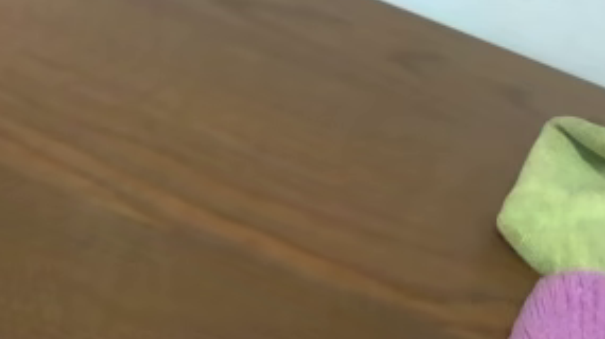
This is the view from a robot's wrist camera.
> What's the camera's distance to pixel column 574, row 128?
47.0 centimetres
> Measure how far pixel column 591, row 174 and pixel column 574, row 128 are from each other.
3.5 centimetres
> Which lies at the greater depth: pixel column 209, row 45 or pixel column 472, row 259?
pixel column 209, row 45
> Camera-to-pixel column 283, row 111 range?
42.8 centimetres
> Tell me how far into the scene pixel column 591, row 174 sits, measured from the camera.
45.6 centimetres
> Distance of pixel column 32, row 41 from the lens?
41.1 centimetres
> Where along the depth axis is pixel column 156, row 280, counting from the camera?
29.7 centimetres
